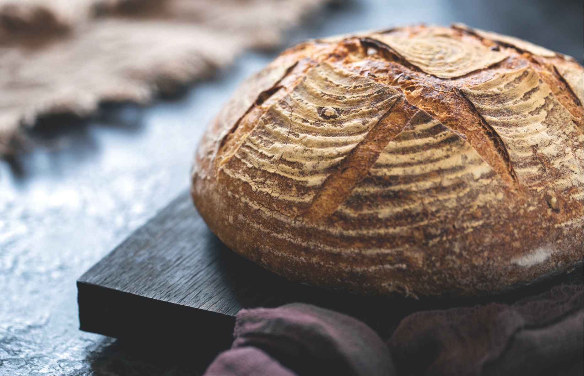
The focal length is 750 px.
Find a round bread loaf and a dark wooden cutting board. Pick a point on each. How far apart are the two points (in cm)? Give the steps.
Round bread loaf: pixel (402, 164), depth ≈ 40.2 cm
Dark wooden cutting board: pixel (213, 287), depth ≈ 44.5 cm
Difference across the image ≈ 12.7 cm
Depth difference = 44.5 − 40.2 = 4.3 cm
Distance = √(difference across the image² + depth difference²) = √(12.7² + 4.3²) = 13.4 cm
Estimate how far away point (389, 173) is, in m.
0.401
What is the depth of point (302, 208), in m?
0.414
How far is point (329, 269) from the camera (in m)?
0.412
